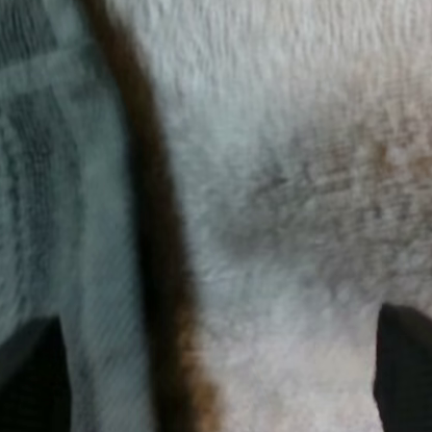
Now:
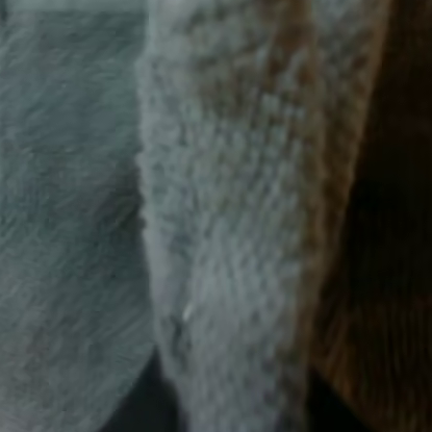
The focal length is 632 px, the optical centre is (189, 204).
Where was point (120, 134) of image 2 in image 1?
out of view
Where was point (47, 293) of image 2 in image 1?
out of view
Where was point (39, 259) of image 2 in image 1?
out of view
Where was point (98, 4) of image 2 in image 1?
out of view
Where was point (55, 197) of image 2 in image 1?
out of view
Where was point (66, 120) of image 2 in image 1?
out of view
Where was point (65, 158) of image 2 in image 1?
out of view
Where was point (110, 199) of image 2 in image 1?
out of view
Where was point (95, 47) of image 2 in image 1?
out of view
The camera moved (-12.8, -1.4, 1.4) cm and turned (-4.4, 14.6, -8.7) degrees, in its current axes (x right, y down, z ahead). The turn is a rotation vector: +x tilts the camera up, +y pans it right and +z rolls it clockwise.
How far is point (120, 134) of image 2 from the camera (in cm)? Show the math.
Same point in image 1: out of view, so can't triangulate
Depth by eye ~ 14.8 cm
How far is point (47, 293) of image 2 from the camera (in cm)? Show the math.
Same point in image 1: out of view, so can't triangulate
Depth by eye ~ 16.1 cm
